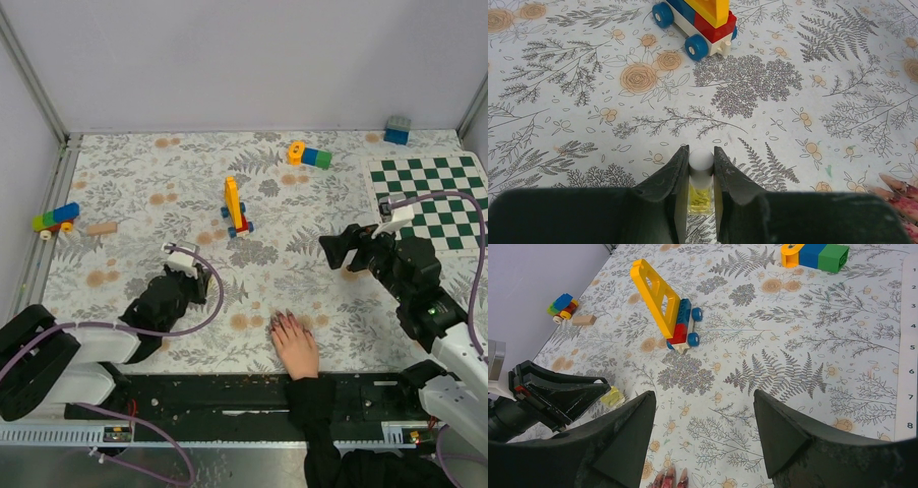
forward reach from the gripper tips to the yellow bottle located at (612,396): 138 mm.
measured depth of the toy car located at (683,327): 410 mm.
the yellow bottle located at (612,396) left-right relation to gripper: Left.
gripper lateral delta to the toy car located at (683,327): Left: 40 mm.
